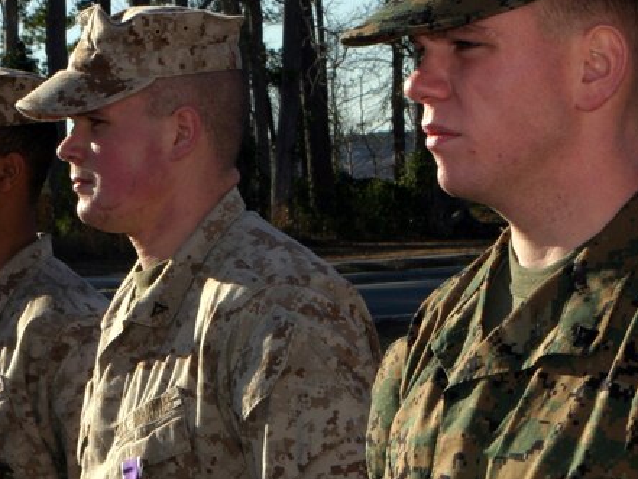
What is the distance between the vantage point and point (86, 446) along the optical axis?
3.65m

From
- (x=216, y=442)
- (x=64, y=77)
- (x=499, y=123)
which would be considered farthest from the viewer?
(x=64, y=77)

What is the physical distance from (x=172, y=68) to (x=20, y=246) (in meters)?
0.97

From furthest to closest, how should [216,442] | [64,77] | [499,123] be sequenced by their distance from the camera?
[64,77]
[216,442]
[499,123]

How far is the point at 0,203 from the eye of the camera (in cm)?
471

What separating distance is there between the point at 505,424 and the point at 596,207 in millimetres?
357

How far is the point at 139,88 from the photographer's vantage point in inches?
150

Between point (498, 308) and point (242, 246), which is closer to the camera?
point (498, 308)

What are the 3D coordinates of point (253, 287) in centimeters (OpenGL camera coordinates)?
(-13, -9, -338)

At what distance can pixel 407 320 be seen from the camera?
52.3ft

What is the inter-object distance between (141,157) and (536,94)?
4.83 feet

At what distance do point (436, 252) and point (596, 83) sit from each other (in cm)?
2546

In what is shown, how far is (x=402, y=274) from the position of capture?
24042mm

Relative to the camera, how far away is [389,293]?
20.5m

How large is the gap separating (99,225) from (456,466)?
1.59m

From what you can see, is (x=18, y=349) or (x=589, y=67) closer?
(x=589, y=67)

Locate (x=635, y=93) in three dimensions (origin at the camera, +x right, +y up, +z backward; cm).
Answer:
(46, 21, -256)

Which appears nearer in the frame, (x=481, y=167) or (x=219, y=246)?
(x=481, y=167)

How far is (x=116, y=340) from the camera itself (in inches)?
143

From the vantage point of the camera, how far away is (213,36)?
3983 mm

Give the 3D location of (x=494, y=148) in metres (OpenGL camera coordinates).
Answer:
(0.25, 0.13, -2.50)

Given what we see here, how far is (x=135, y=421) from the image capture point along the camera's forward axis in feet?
11.3

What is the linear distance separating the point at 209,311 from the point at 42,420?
929 mm
